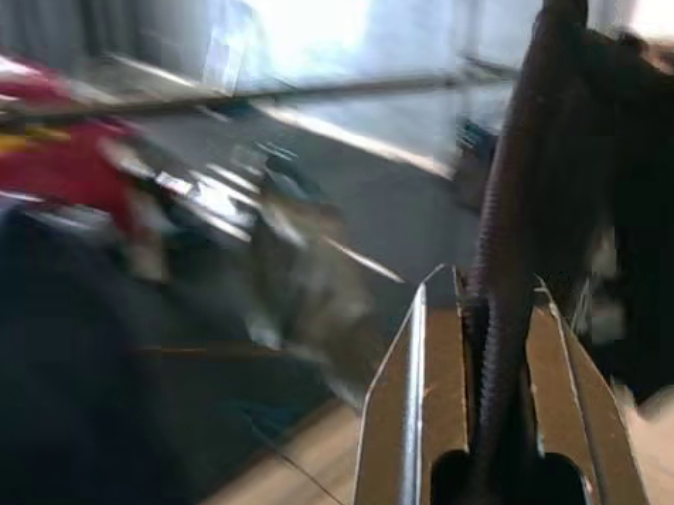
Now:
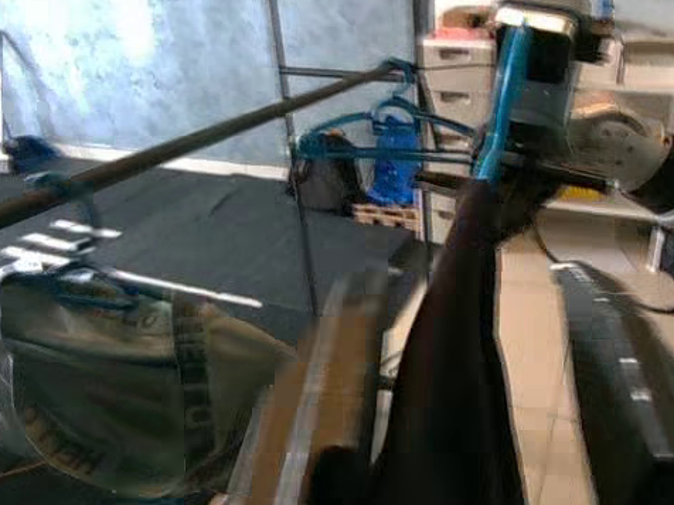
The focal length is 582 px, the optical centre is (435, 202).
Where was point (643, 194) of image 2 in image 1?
moved
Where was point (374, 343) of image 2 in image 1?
on the gripper
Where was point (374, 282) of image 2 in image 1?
on the gripper
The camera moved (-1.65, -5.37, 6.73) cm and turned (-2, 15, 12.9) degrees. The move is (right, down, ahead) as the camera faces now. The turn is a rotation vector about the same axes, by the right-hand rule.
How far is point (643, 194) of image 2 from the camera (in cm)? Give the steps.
In image 1: it moved, so can't triangulate
Depth ≈ 44.8 cm
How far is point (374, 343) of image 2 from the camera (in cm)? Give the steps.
In image 1: it moves with the camera, so can't triangulate
Depth ≈ 8.1 cm
